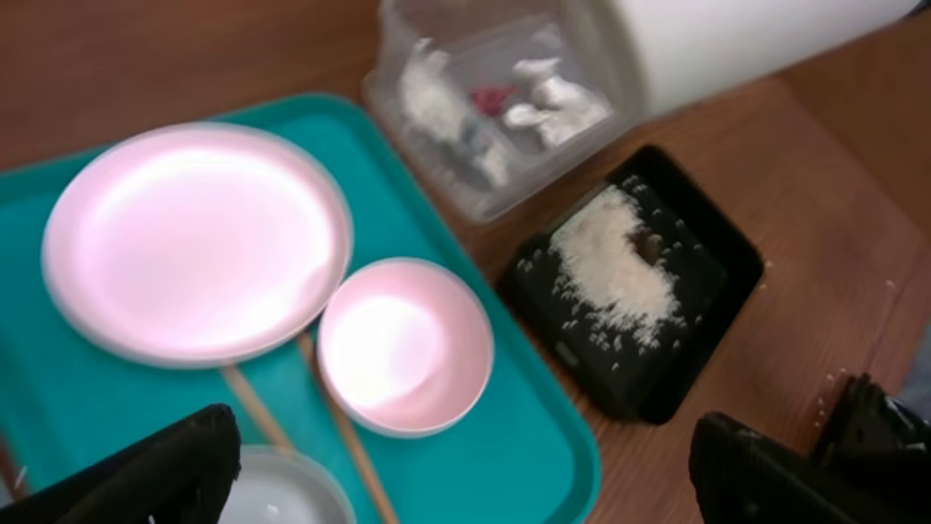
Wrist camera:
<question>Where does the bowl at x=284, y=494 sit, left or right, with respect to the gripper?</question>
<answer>Left.</answer>
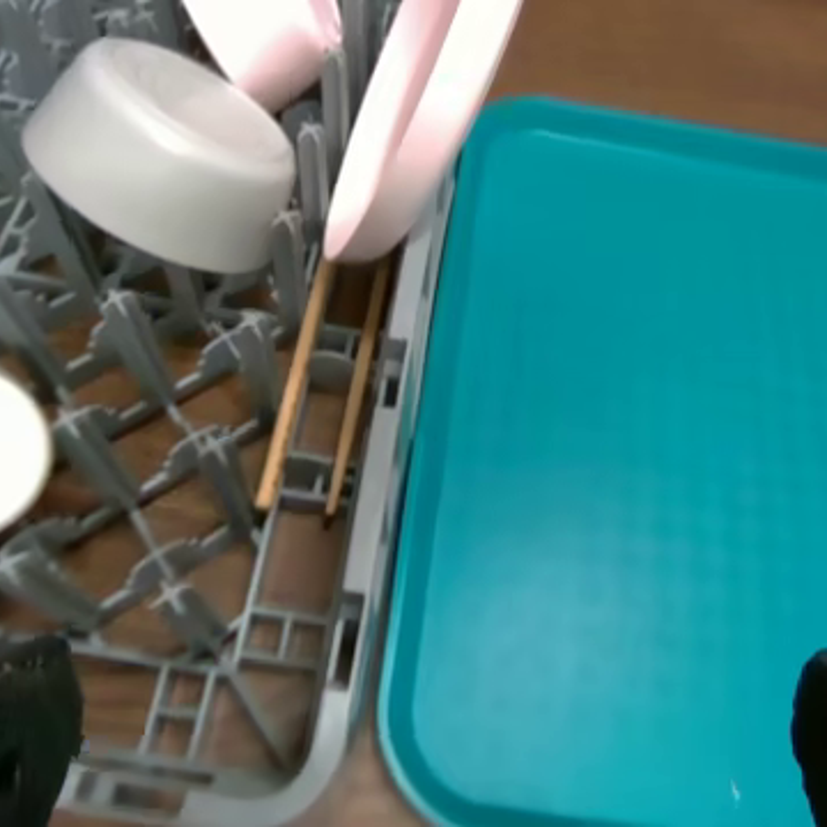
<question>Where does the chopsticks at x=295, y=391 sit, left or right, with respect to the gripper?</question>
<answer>Left.</answer>
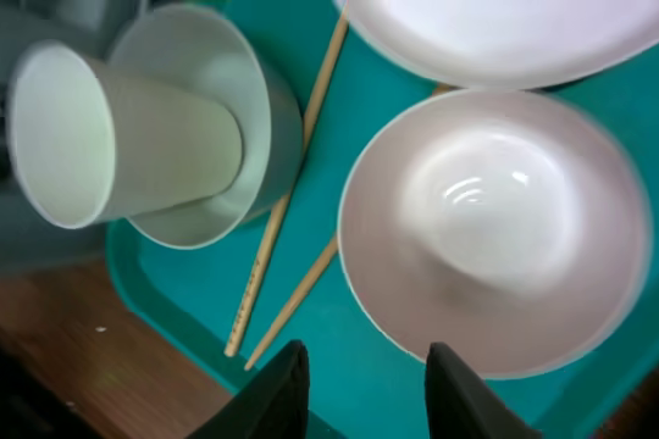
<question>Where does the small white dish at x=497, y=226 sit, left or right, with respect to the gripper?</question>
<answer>Right.</answer>
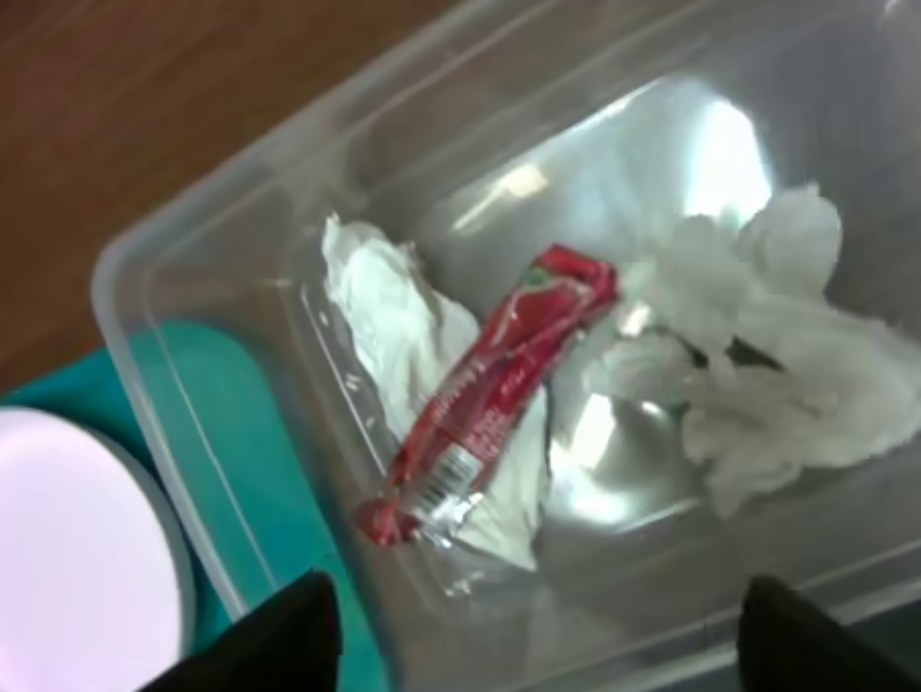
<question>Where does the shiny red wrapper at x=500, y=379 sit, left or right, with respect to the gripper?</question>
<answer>Left.</answer>
